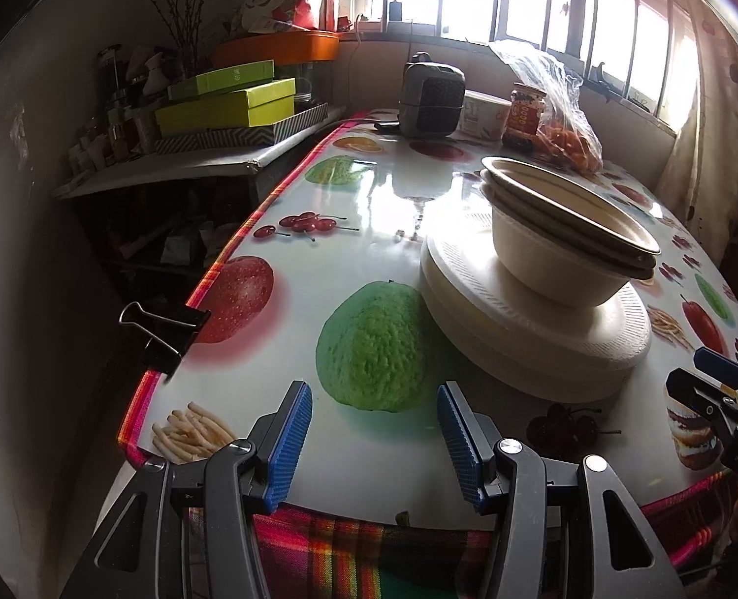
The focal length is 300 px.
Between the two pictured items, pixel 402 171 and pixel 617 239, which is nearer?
pixel 617 239

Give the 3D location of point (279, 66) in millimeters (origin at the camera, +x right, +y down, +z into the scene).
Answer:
(-195, -511, 494)

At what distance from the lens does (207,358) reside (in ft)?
0.505

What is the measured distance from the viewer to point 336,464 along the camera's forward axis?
4.64 inches

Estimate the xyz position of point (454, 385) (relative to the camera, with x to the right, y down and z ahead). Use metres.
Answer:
(0.032, 0.033, 0.108)

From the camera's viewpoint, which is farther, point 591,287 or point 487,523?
point 591,287

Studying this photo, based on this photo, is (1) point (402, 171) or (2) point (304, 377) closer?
(2) point (304, 377)

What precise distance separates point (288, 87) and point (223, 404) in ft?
1.843

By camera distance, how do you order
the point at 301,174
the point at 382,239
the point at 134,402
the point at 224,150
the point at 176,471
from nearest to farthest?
the point at 176,471
the point at 134,402
the point at 382,239
the point at 301,174
the point at 224,150

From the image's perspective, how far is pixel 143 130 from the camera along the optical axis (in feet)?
1.529

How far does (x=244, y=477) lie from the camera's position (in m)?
0.067

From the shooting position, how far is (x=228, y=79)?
35.8cm

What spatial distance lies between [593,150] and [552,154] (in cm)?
10.3

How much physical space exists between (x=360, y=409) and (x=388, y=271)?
0.101 meters

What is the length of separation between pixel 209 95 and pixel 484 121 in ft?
1.599

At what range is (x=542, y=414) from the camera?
0.431ft

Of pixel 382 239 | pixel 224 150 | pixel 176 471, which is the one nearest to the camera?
pixel 176 471

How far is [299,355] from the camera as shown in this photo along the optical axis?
0.158m

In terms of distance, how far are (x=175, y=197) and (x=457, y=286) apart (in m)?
0.884

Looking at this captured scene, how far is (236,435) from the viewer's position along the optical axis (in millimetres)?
124

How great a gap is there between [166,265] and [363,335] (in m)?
0.680

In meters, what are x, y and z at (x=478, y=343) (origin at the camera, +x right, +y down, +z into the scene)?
(0.054, 0.021, 0.141)

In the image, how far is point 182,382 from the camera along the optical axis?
14.2cm
